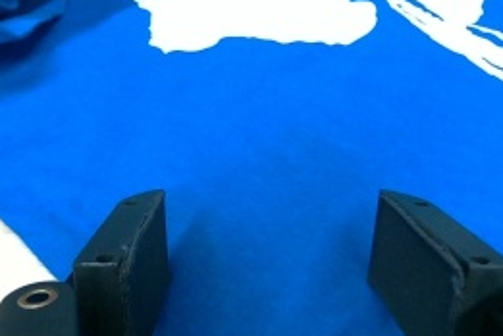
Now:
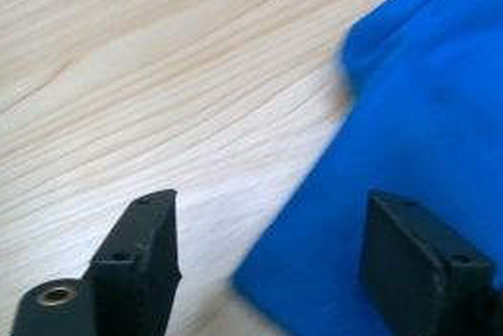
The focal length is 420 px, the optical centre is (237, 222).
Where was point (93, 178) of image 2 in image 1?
out of view
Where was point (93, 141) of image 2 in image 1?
out of view
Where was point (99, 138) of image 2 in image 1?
out of view
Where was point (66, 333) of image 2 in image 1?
on the gripper
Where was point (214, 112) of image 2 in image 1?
out of view
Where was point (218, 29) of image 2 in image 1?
out of view
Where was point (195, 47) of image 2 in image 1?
out of view
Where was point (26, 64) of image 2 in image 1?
out of view
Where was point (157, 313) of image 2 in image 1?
on the gripper
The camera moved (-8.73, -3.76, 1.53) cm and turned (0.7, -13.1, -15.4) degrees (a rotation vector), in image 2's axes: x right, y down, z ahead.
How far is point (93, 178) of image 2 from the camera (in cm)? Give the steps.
In image 1: out of view, so can't triangulate
Estimated depth ~ 14.2 cm
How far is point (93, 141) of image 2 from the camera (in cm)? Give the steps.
In image 1: out of view, so can't triangulate
Estimated depth ~ 14.8 cm
